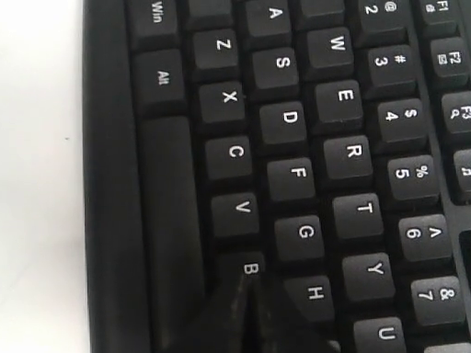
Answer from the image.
Prompt: Which direction and how far sideways to align the fingertips with the keyboard located at (x=329, y=144), in m? Reply in plain English.
Response: The left-right offset of the keyboard located at (x=329, y=144) with respect to the end effector is 0.027 metres to the right.

Prompt: Vertical offset of the keyboard located at (x=329, y=144) w.r.t. gripper axis, end-effector frame. Measure in m. Reply in plain English.
Response: Seen from the wrist camera, the keyboard located at (x=329, y=144) sits off the gripper axis vertically, at 0.040 metres up.

Prompt: How much further along its pointing direction must the tool tip go to reach the level of the keyboard located at (x=329, y=144), in m? Reply in plain English.
Response: The forward offset of the keyboard located at (x=329, y=144) from the gripper's fingertips along the tool axis is 0.042 metres.

